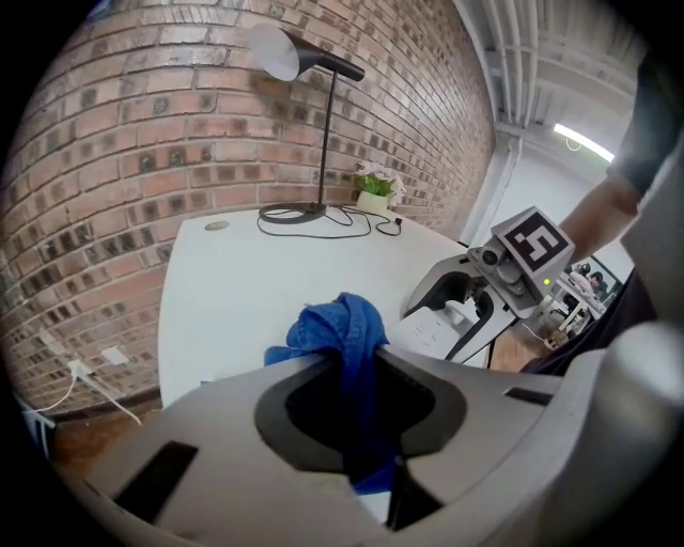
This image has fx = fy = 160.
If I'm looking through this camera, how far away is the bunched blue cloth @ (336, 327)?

0.097 m

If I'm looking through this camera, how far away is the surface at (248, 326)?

0.143 m

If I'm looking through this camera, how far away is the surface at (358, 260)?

0.303 m

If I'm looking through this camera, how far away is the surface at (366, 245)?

0.366 m

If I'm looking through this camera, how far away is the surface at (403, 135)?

0.628 m

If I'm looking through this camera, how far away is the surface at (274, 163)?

0.383 m

